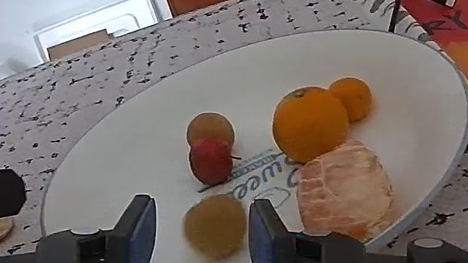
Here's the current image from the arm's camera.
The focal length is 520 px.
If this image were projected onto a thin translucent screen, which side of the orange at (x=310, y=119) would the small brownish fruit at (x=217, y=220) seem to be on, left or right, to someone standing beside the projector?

left

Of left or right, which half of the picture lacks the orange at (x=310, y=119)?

left

